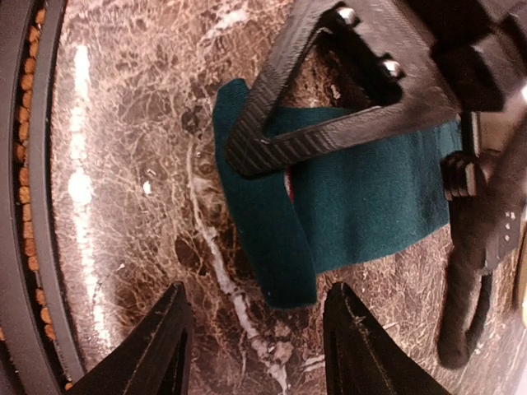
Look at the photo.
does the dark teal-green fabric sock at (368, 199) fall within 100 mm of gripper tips Yes
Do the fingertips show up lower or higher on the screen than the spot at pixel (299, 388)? Higher
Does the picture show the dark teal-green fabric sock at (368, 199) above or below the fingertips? Above
